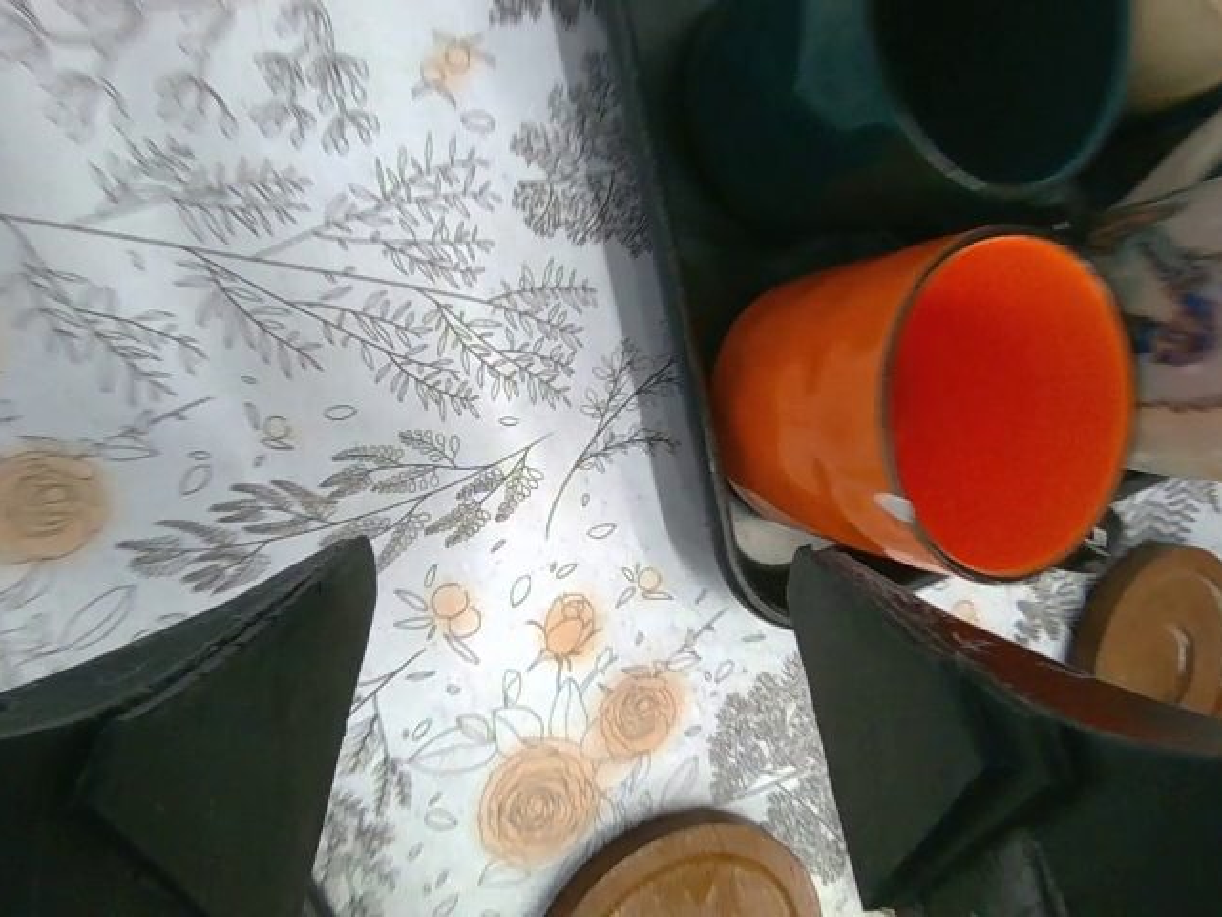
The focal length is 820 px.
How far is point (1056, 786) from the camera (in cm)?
7.2
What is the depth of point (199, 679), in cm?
8.2
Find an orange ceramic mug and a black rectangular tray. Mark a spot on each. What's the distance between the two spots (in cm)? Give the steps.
Orange ceramic mug: pixel (921, 386), depth ≈ 26.9 cm
Black rectangular tray: pixel (724, 262), depth ≈ 26.0 cm
Offset across the image ≈ 7.6 cm
Depth offset = 26.9 - 26.0 = 0.9 cm
Straight-line distance = √(offset across the image² + depth offset²) = √(7.6² + 0.9²) = 7.7 cm
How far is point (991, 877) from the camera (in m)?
0.083
